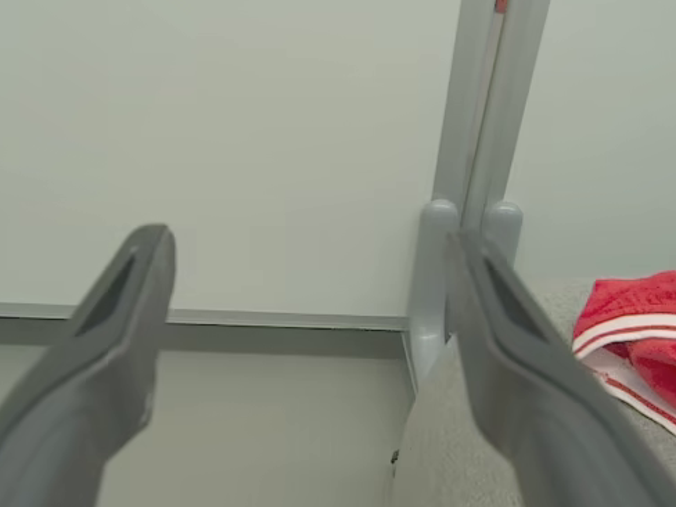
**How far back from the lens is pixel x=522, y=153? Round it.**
Approximately 70 centimetres.

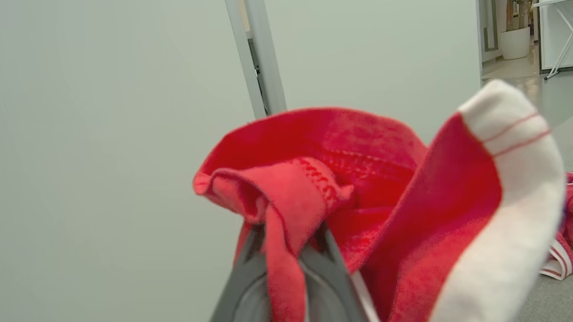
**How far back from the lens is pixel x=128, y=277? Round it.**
Approximately 59 centimetres.

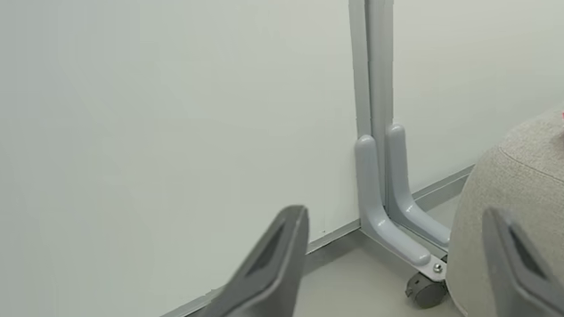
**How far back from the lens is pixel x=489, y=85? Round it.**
Approximately 84 centimetres.

